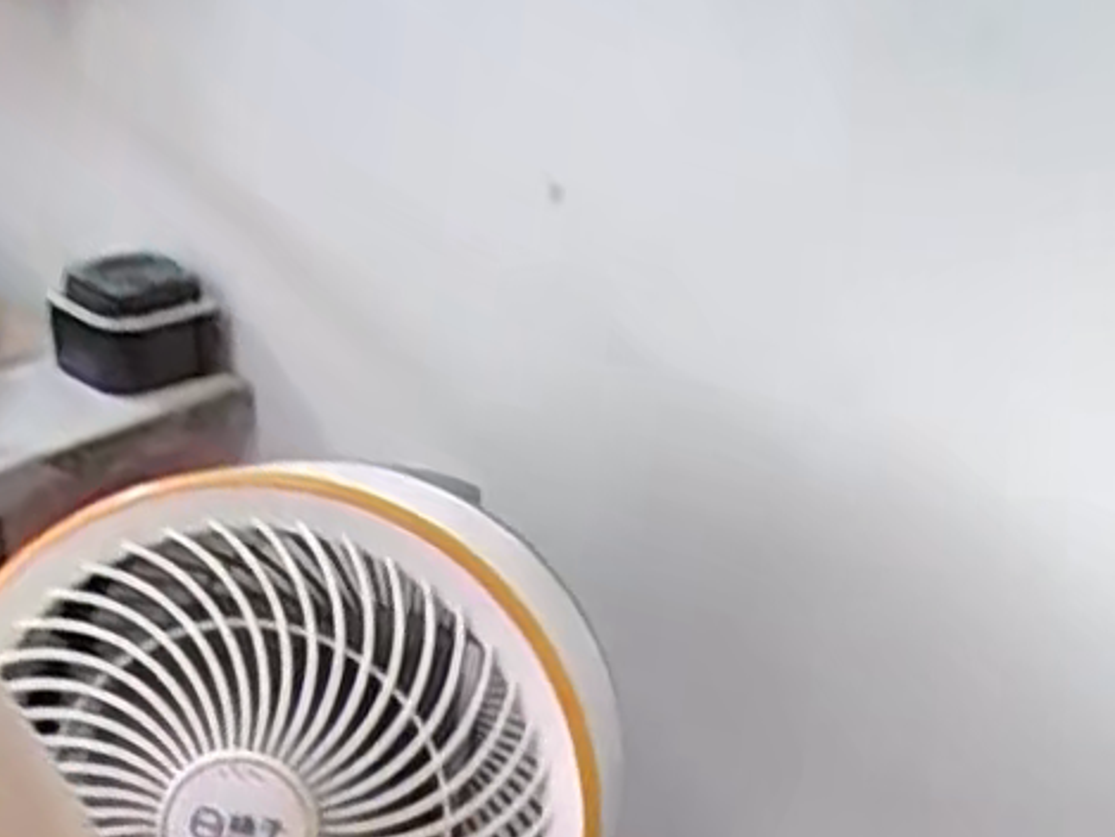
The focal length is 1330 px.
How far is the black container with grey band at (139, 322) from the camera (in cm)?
76.1
